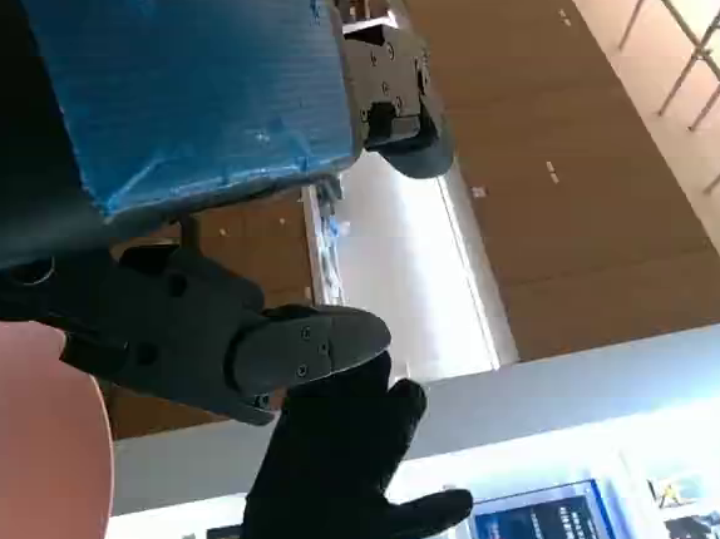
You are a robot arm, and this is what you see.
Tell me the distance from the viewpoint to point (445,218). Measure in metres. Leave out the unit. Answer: 2.288
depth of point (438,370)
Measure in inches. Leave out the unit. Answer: 77.7
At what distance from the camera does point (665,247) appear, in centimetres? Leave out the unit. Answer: 177.1
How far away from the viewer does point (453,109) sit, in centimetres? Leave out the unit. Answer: 222.8
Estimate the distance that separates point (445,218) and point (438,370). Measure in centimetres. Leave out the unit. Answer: 72.1
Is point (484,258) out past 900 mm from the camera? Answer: yes
